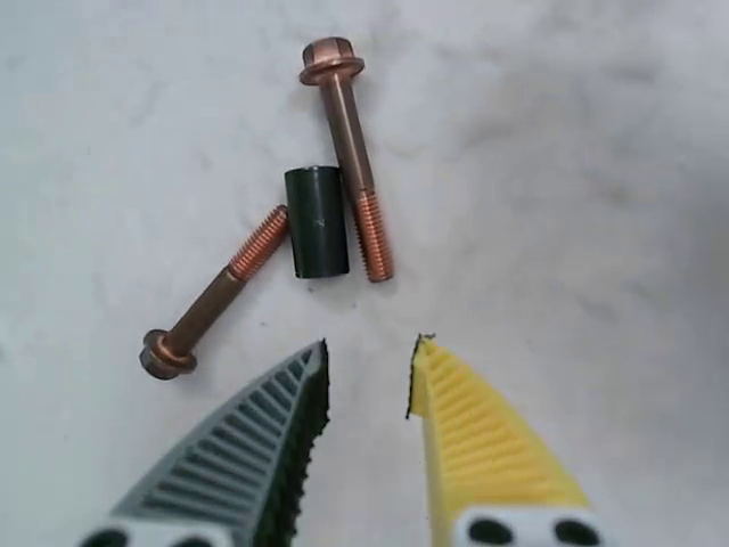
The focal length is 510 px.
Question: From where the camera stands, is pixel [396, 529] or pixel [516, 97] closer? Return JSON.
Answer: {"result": "pixel [516, 97]"}

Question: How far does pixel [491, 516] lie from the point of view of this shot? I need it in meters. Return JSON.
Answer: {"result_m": 0.079}

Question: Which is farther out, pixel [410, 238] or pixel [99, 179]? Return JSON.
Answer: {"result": "pixel [99, 179]"}

